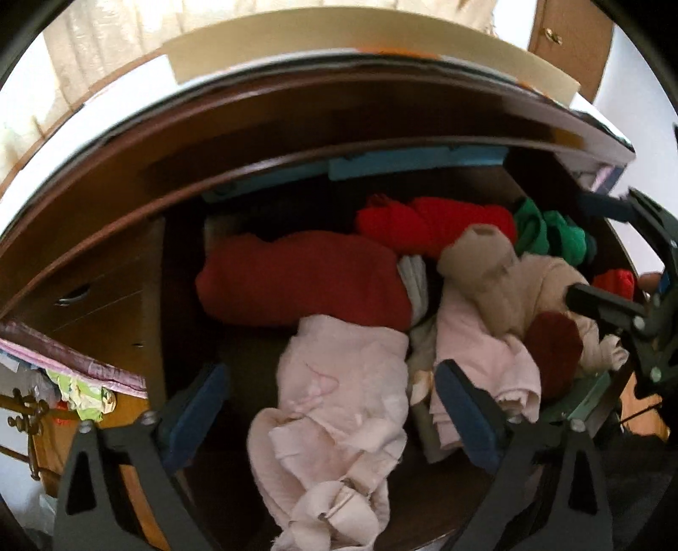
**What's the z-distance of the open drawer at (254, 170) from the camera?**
4.4 inches

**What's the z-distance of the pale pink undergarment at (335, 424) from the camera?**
4.0 inches

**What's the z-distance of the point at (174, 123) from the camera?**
2.7 inches

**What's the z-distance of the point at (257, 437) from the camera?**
4.1 inches

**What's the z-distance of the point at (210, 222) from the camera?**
7.9 inches

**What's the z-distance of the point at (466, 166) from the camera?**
9.7 inches

